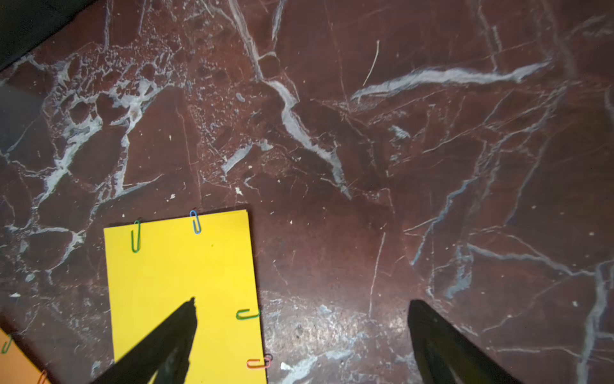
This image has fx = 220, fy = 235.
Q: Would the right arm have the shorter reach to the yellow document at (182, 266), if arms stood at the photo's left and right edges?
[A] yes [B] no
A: B
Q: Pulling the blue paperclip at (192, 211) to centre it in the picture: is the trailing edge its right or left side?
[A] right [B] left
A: B
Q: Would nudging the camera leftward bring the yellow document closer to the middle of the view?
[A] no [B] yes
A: B
